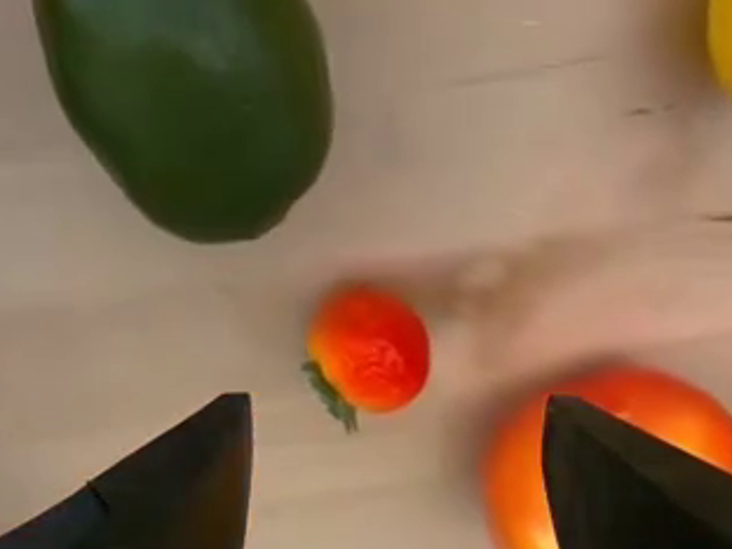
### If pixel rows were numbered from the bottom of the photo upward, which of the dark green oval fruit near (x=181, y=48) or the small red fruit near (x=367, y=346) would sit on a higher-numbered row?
The dark green oval fruit.

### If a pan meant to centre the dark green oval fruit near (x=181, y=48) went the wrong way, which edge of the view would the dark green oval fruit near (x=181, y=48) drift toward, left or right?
Left.

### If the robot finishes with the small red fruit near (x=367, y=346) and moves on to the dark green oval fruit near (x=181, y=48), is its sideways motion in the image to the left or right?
Left.

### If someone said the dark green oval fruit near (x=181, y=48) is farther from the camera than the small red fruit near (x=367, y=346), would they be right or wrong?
Wrong.

